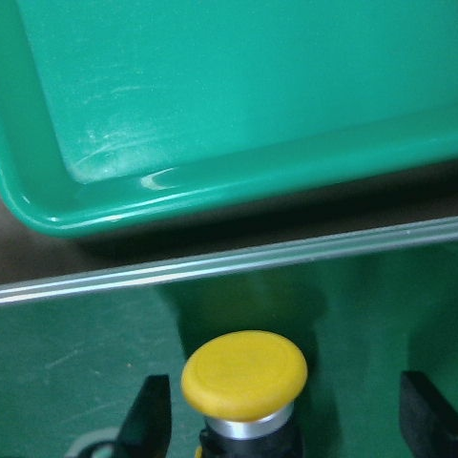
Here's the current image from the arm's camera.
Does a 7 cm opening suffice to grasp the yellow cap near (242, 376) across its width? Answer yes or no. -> Yes.
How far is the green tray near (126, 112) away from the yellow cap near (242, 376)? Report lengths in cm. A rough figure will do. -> 13
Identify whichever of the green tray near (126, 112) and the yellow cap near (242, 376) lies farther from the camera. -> green tray
